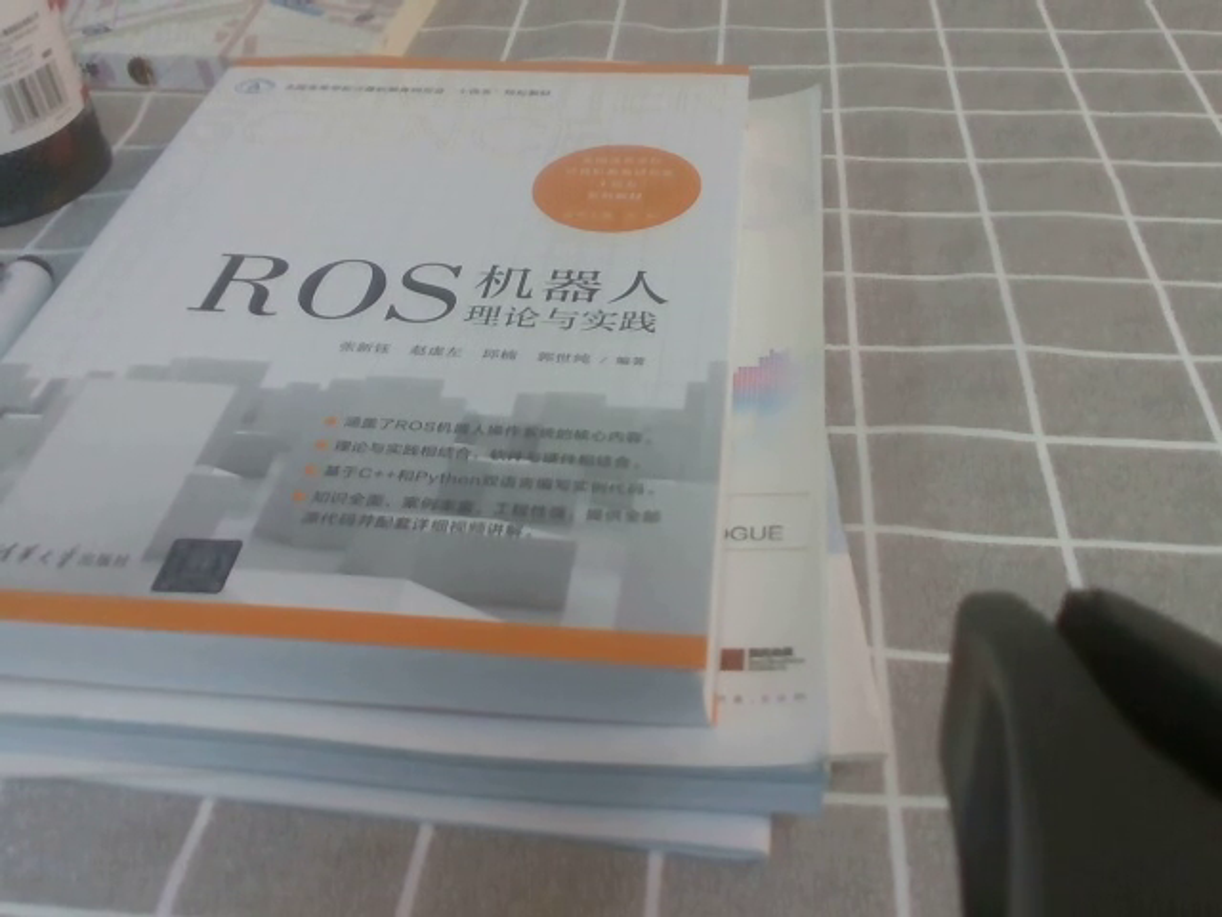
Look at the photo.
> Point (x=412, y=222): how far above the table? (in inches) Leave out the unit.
1.6
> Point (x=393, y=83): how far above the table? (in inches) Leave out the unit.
1.7
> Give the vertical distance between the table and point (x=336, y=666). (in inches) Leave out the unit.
1.3
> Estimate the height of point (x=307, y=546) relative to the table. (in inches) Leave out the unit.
1.6
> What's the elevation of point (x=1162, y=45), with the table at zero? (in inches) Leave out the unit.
0.0
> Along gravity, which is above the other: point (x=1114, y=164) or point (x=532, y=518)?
point (x=532, y=518)
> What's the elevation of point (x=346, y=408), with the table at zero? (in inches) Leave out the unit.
1.6
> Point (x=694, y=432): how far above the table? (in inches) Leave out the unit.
1.6
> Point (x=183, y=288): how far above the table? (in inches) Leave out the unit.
1.6
